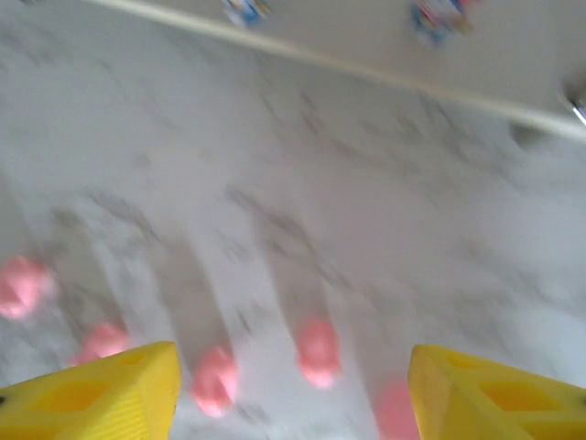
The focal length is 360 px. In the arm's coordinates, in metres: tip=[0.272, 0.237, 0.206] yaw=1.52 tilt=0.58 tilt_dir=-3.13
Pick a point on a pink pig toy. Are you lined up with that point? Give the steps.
Pink pig toy: pixel (25, 280)
Going straight down, the gripper lands at: (306, 305)
Offset right in the image ~ -0.216 m
Offset up in the image ~ 0.018 m
Image right, in the arm's axes = (cos(yaw), sin(yaw)) = (cos(1.52), sin(1.52)) = (0.051, 0.999)
Image up, in the arm's axes = (-sin(yaw), cos(yaw)) = (-0.999, 0.051)
Move = offset right * image right + offset up * image up = -0.216 * (0.051, 0.999) + 0.018 * (-0.999, 0.051) = (-0.029, -0.215) m
Goal = tip + move = (0.272, 0.237) + (-0.029, -0.215) = (0.243, 0.022) m
Distance to move = sqrt((-0.029)**2 + (-0.215)**2) = 0.217 m
Lined up (within 0.02 m)? 0.217 >= 0.02, so no
